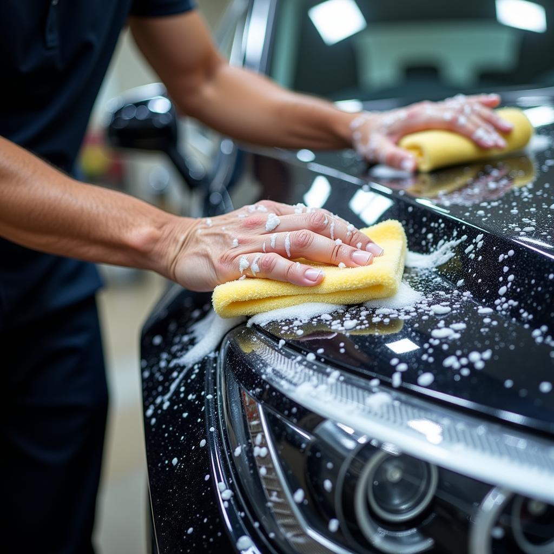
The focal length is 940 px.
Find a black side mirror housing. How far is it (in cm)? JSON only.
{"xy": [147, 126], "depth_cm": 168.4}
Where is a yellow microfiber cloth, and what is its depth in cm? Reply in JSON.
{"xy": [331, 284], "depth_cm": 95.6}
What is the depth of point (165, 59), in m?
1.511
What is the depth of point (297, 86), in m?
1.670
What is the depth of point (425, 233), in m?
1.057
